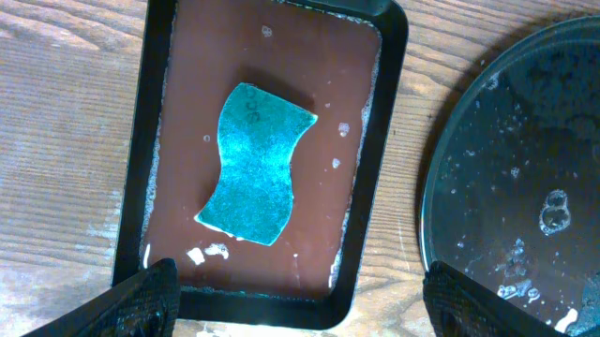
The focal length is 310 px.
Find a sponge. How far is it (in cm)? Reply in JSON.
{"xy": [255, 162], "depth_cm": 23.9}
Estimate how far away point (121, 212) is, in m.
0.232
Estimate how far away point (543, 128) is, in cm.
29.9
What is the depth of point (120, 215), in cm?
23.2
